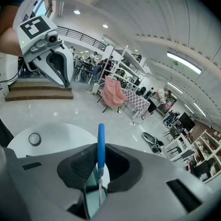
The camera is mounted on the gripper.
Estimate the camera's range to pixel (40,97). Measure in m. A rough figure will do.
1.61 m
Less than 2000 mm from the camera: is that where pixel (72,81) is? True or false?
False
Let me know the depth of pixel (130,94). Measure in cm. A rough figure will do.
382 cm
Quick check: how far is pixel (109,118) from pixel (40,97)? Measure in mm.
2940 mm
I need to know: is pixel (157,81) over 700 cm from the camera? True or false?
True
